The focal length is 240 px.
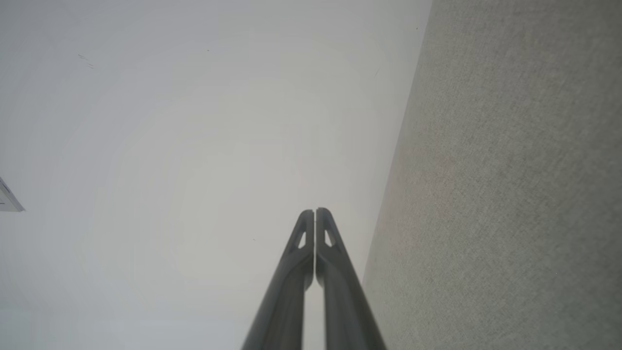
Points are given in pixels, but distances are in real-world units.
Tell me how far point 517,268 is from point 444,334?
0.128m

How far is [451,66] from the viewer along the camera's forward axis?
0.237 m

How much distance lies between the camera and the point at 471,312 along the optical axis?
19.6cm

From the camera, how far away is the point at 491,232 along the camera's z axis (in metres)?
0.177

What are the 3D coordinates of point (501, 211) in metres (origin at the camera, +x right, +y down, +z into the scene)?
(0.137, 0.026, 0.167)

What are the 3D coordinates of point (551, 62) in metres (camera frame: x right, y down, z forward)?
(0.139, -0.065, 0.130)

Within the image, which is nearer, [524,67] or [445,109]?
[524,67]

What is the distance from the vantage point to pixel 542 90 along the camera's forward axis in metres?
0.136

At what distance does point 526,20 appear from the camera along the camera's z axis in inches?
5.75

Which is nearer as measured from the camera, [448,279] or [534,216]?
[534,216]

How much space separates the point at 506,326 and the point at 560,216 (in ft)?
0.298

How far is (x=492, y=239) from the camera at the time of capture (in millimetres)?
176

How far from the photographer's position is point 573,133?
0.389ft

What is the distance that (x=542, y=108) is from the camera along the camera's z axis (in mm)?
136

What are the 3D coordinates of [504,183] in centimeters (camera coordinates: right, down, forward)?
(13.7, 0.7, 16.5)

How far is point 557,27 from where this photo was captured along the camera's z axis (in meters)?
0.125

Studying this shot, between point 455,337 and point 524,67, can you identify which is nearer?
point 524,67

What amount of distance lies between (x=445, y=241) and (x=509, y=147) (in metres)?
0.114

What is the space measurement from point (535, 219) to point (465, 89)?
127 millimetres

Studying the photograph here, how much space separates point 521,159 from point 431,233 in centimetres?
13.8

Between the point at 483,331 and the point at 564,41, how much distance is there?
20.7cm
